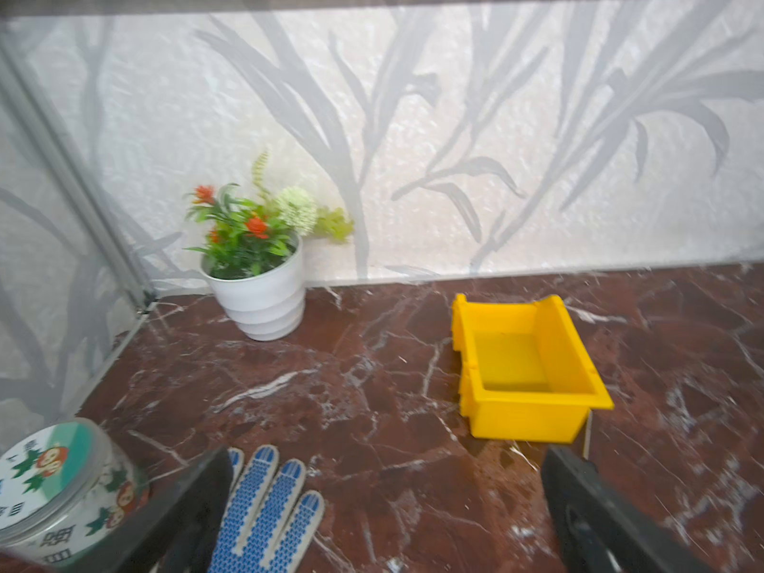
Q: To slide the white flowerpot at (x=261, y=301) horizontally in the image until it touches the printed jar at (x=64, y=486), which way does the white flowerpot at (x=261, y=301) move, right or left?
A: left
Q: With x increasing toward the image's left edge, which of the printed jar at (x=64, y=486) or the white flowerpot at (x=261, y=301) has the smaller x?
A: the white flowerpot
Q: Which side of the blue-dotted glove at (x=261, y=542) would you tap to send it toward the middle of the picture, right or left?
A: left
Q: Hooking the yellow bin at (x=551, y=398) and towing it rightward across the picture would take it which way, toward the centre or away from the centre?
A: away from the centre
